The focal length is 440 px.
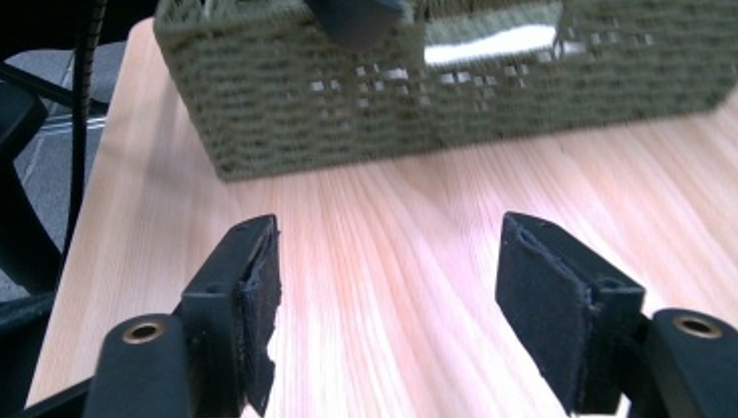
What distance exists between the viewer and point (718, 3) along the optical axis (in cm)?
27.7

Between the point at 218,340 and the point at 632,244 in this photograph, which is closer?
the point at 218,340

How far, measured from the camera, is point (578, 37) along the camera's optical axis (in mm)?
279

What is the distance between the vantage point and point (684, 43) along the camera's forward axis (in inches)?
11.57

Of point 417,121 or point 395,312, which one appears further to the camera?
point 417,121

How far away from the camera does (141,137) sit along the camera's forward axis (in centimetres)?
34.9

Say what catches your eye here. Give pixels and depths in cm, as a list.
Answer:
- woven basket (449, 85): 28.9 cm

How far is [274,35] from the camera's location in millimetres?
245

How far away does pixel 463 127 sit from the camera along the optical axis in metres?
0.32

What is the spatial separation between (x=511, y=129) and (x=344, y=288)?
0.562ft

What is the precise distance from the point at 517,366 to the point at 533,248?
0.563 ft

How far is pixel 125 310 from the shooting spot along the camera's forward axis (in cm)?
25.8

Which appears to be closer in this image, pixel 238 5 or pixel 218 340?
pixel 218 340

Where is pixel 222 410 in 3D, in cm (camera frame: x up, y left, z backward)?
(-3.3, 2.4, -6.9)

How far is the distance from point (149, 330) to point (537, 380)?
0.704 feet

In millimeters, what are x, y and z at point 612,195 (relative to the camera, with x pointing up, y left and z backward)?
(9, -162, -297)

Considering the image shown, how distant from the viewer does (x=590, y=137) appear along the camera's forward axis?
33.0 cm

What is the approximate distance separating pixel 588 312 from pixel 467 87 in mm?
244
